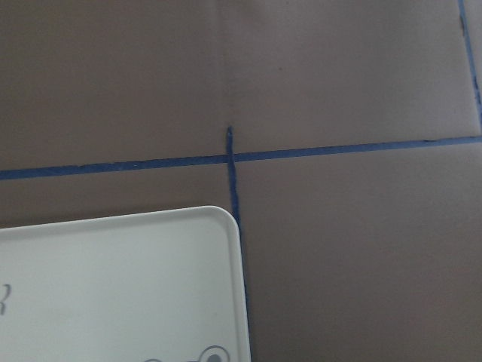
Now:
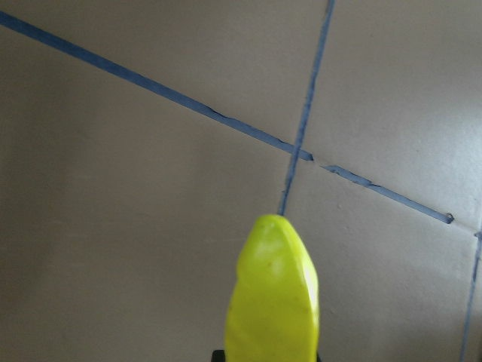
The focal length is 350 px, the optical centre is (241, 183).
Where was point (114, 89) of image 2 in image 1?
[303, 174]
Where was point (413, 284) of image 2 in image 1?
out of view
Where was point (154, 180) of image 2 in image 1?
[346, 218]
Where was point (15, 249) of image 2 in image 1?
[297, 291]
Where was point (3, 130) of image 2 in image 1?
[264, 227]
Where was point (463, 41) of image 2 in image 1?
out of view
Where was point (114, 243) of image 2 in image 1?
[342, 266]
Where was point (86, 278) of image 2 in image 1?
[337, 292]
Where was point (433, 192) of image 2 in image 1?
out of view
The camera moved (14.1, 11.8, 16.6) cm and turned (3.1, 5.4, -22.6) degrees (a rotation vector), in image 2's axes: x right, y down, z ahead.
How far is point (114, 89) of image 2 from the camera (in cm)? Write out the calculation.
Match in image 1: (303, 174)
Lens distortion: small
With the camera's turn undone = (303, 174) rotated by (-3.1, -5.4, 22.6) degrees = (265, 210)
Parallax in x = 265 - 114 = 151 px
Pixels from centre = 265 - 241 = 24 px
Depth = (focal length · move right - pixels from centre · move ahead) / parallax = (350 · 14.1 - 24 · 16.6) / 151 = (4935 - 398.4) / 151 = 4536.6 / 151 = 30.0 cm
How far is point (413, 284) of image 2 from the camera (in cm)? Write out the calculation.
Match in image 1: out of view, so can't triangulate
Depth ≈ 46.2 cm
